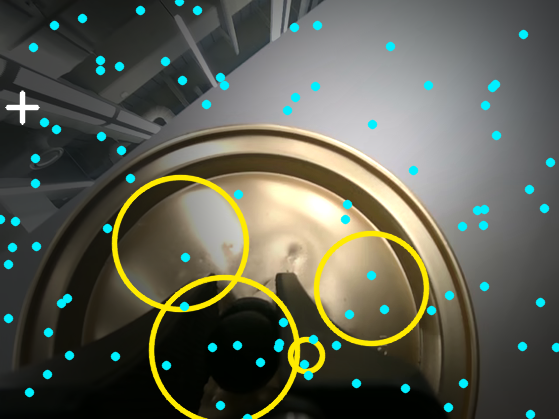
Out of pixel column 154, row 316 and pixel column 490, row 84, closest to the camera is pixel column 154, row 316.
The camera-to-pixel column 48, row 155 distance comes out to 3058 mm.
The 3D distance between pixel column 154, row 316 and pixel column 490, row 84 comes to 535 mm.
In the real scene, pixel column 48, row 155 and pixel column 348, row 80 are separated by 3447 mm, point to point.
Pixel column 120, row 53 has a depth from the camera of 2548 mm.
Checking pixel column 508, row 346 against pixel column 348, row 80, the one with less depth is pixel column 348, row 80.
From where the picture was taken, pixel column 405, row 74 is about 460 mm away.
